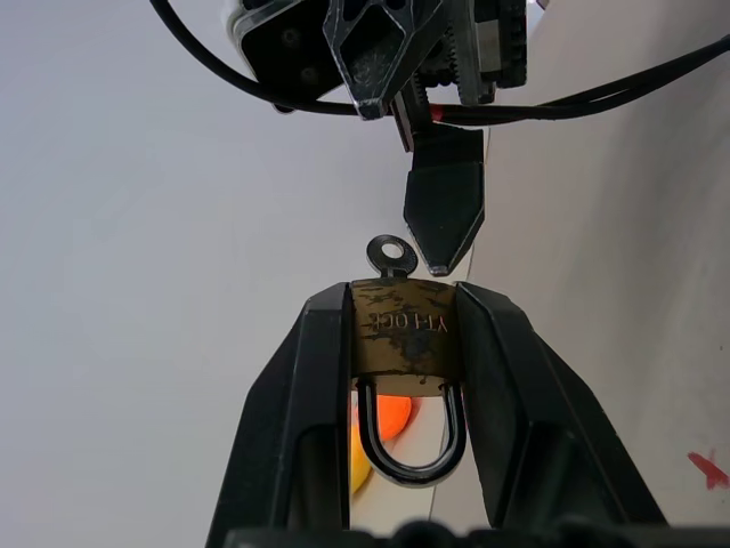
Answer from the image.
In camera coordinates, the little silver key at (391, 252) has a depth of 4.7 in.
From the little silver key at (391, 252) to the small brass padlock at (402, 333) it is 1.3 in.
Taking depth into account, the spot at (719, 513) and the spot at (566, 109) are 6.2 in apart.
